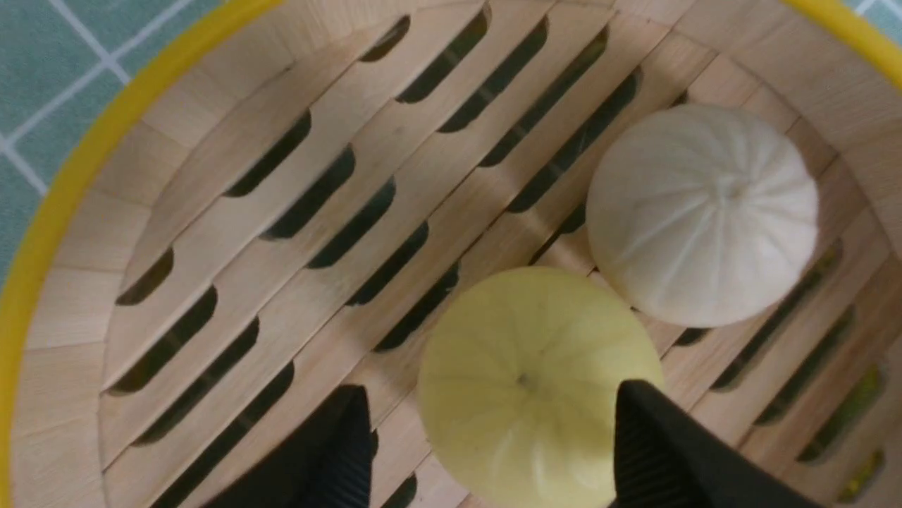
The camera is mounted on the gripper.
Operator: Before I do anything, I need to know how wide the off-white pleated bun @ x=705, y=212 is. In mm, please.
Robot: 51
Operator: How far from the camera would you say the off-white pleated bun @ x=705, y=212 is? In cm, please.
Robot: 13.7
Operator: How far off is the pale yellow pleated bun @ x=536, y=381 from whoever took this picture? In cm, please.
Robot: 13.3
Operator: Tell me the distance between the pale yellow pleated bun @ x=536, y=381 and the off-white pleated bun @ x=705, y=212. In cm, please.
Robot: 5.1
